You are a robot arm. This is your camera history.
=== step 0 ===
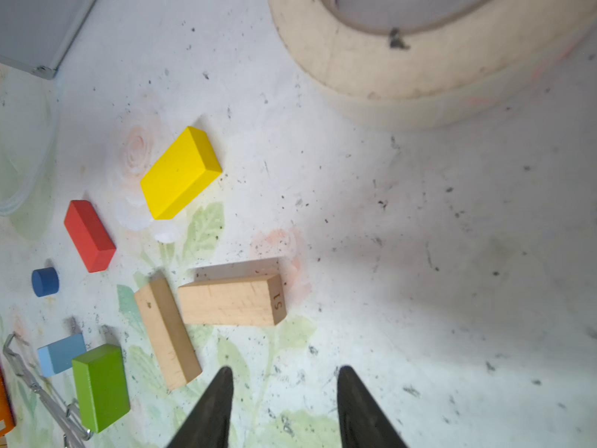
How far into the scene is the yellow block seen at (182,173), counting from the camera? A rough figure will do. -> 158mm
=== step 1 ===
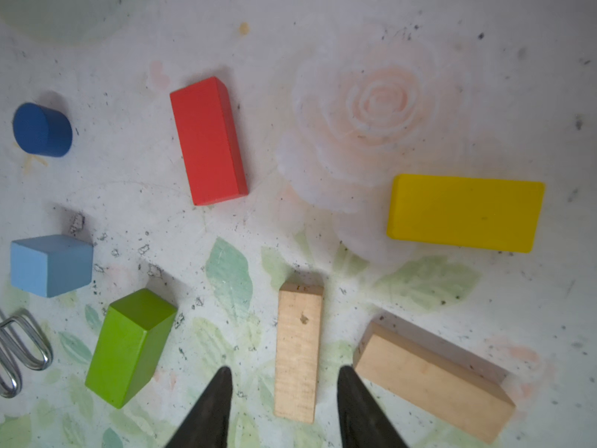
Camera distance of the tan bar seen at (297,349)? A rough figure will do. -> 142mm
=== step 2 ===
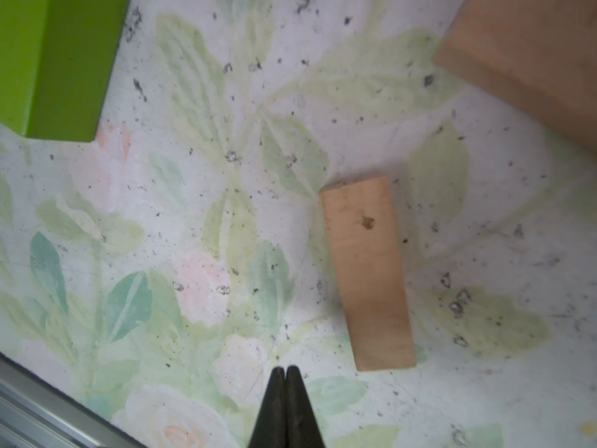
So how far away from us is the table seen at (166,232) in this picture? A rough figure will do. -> 123mm
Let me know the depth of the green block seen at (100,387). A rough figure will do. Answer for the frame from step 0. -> 208mm
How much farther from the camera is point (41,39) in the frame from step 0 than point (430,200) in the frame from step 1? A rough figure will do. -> 94mm
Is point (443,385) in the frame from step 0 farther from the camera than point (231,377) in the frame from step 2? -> no
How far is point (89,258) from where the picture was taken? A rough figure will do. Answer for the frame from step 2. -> 133mm
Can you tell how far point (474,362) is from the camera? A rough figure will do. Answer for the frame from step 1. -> 140mm
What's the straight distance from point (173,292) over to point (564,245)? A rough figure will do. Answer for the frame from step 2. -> 171mm
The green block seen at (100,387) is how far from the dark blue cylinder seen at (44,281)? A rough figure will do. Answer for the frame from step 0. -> 147mm
